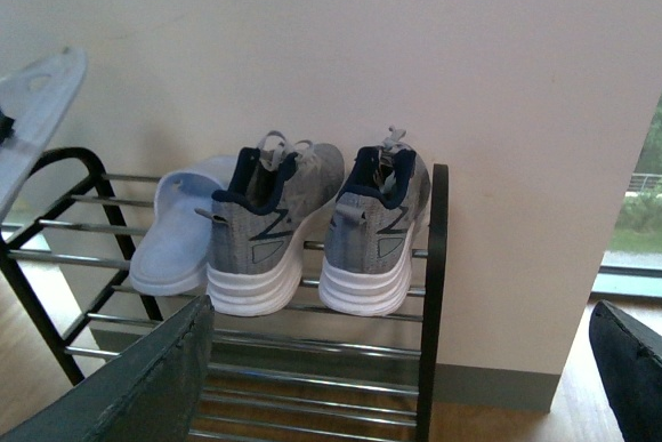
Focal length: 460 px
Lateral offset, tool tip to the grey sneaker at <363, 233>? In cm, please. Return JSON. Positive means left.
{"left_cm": 1.1}
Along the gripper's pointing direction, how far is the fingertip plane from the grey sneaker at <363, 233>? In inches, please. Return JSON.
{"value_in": 10.6}
